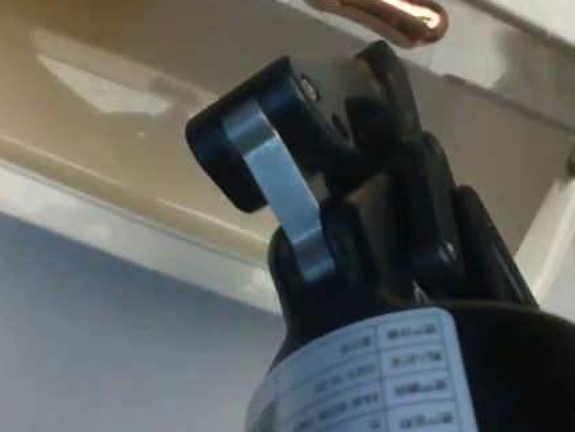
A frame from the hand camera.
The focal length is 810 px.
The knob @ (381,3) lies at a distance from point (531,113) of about 7.6 centimetres.
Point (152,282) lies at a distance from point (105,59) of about 13.4 centimetres.
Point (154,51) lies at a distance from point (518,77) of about 25.4 centimetres.
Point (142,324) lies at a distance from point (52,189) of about 16.9 centimetres.
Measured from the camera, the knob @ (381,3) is 25.4 centimetres away.
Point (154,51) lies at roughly 47.3 centimetres from the camera.
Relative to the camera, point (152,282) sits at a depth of 49.1 centimetres.
